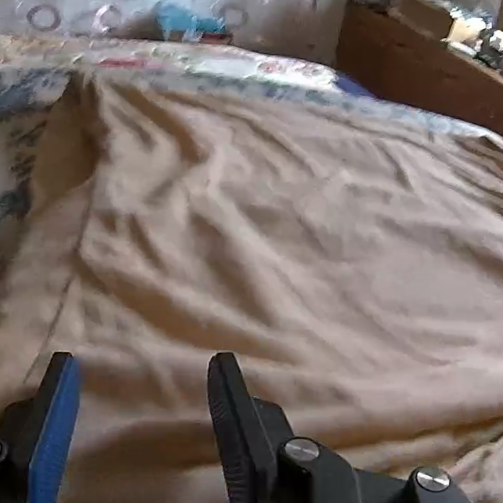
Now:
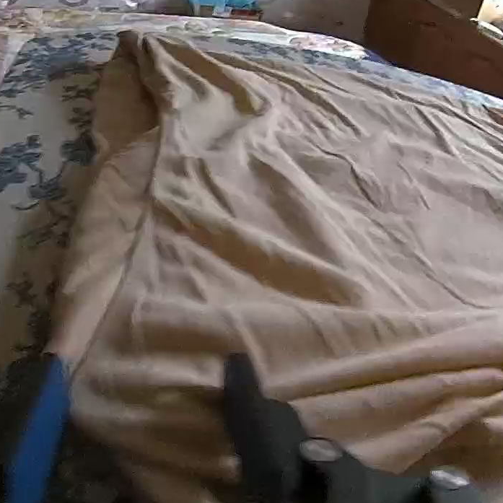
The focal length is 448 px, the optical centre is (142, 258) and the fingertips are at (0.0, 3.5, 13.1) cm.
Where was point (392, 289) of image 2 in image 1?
[334, 351]
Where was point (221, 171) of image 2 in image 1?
[155, 226]
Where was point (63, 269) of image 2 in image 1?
out of view
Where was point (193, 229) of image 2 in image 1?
[120, 293]
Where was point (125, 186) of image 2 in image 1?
[54, 245]
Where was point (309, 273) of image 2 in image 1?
[243, 339]
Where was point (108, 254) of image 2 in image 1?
[31, 319]
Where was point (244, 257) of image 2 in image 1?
[173, 323]
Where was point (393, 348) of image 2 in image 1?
[336, 413]
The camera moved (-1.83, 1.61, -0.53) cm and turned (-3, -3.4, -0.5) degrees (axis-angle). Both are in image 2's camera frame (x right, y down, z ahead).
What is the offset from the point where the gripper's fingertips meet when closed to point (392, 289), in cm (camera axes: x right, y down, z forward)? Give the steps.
Match in image 1: (334, 351)
Lens distortion: too large to triangulate
Depth ≈ 16.1 cm
Right of the camera ≈ 10.1 cm
Down from the camera ≈ 1.3 cm
Offset = (right, down, depth) - fingertips = (10.1, 1.3, 16.1) - (0.0, 3.5, 13.1) = (10.1, -2.2, 3.0) cm
Between the fingers? no
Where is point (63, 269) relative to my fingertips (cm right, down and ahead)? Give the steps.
Match in image 1: out of view, so can't triangulate
Depth ≈ 15.6 cm
Right of the camera = (x - centre x) · depth / focal length = (63 - 142) · 15.6 / 448 = -2.8 cm
Down from the camera = (y - centre y) · depth / focal length = (269 - 258) · 15.6 / 448 = 0.4 cm
Offset = (right, down, depth) - fingertips = (-2.8, 0.4, 15.6) - (0.0, 3.5, 13.1) = (-2.8, -3.1, 2.5) cm
Between the fingers? no
